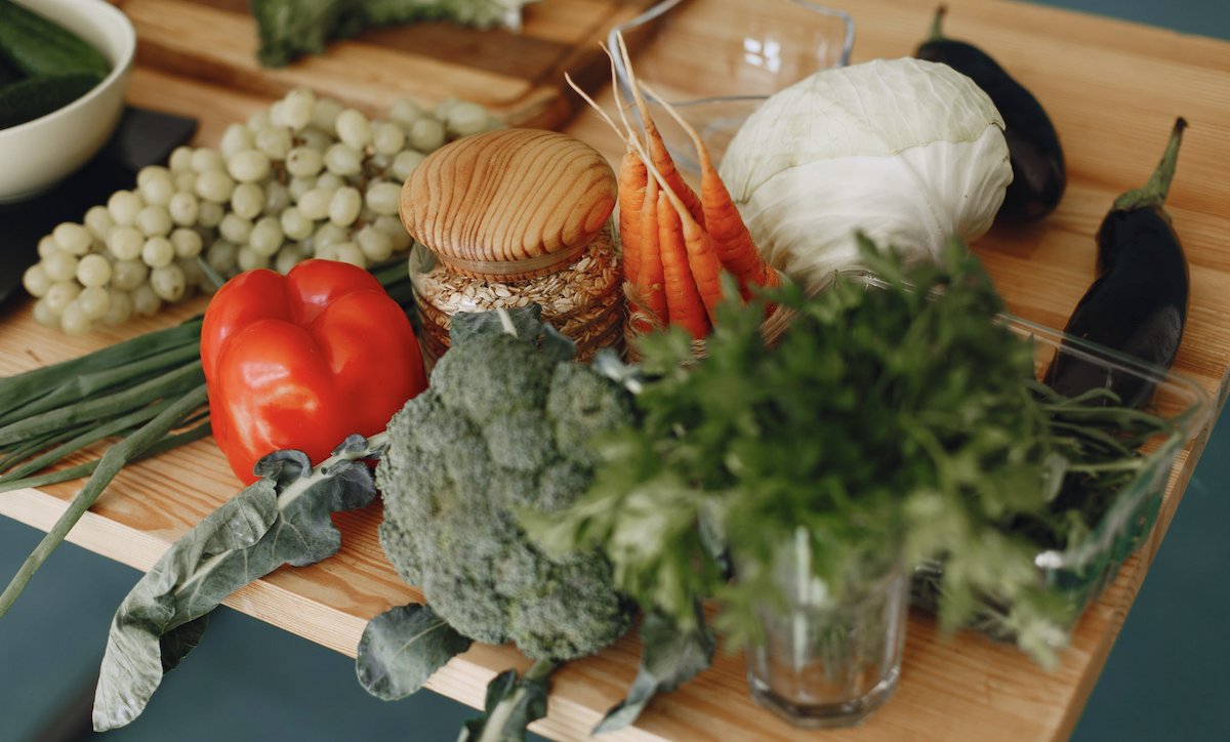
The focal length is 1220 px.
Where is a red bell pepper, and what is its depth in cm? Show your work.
Location: (303, 361)
Endpoints: (210, 398), (407, 321)
Span in the image = sqrt((407 - 210)^2 + (398 - 321)^2) = 212 px
Real span: about 9.9 cm
Distance from the camera = focal length * real span / span in the image = 1220 * 9.9 / 212 = 57.0 cm
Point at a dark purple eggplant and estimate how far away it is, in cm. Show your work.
Location: (1131, 290)
Endpoints: (1103, 386), (1180, 118)
Span in the image = sqrt((1180 - 1103)^2 + (386 - 118)^2) = 279 px
Real span: about 13.8 cm
Distance from the camera = focal length * real span / span in the image = 1220 * 13.8 / 279 = 60.3 cm
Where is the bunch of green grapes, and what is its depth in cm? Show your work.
Location: (245, 207)
Endpoints: (31, 292), (488, 115)
Span in the image = sqrt((488 - 31)^2 + (292 - 115)^2) = 490 px
Real span: about 28.4 cm
Distance from the camera = focal length * real span / span in the image = 1220 * 28.4 / 490 = 70.7 cm
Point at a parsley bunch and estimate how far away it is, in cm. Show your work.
Location: (836, 452)
Endpoints: (527, 526), (1048, 417)
Span in the image = sqrt((1048 - 527)^2 + (526 - 417)^2) = 532 px
Real span: about 17.6 cm
Distance from the camera = focal length * real span / span in the image = 1220 * 17.6 / 532 = 40.4 cm
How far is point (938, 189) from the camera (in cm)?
61.8
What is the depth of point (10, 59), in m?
0.75
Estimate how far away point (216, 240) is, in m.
0.73
